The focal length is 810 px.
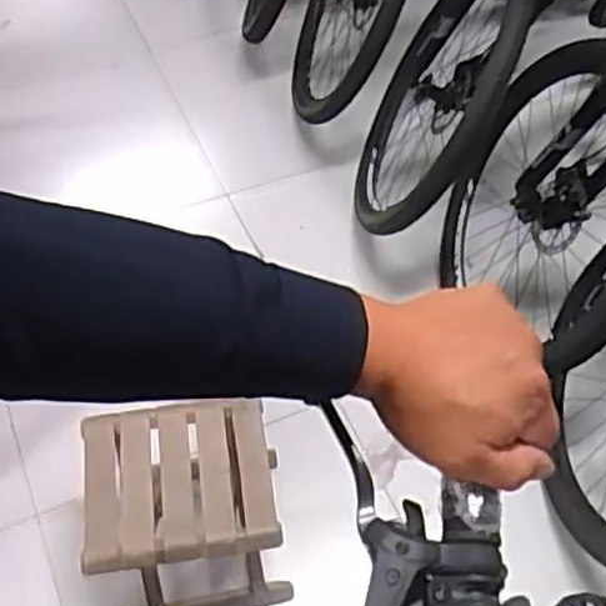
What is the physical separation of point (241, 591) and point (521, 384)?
1.11 metres

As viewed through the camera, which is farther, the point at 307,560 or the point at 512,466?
the point at 307,560

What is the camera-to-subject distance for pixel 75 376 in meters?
0.40

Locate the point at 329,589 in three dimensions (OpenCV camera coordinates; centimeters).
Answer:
(4.5, 49.1, 140.9)

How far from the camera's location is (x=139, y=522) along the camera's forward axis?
4.051ft

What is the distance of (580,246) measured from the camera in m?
1.47

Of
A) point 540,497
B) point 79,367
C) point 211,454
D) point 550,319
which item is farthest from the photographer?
point 550,319

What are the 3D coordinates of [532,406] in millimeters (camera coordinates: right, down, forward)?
(119, 54, 421)

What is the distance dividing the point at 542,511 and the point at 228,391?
1.14m

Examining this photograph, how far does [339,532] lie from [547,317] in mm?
646

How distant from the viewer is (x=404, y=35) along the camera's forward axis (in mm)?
2203

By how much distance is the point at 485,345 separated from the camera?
43.5 cm

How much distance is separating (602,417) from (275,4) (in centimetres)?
124.2

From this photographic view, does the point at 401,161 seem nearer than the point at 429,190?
No

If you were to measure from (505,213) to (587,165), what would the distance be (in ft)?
0.60

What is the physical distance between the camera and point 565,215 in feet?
5.00

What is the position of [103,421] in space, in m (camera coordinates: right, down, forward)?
(-0.317, 0.188, 1.298)

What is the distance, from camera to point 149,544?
1.19m

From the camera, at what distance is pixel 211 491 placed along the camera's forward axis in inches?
48.90

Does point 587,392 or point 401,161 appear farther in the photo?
point 401,161

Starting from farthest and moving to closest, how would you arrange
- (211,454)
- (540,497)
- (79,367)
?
(540,497) → (211,454) → (79,367)

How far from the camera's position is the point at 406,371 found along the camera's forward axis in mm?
422

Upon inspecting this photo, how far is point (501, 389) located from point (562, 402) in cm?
116.2
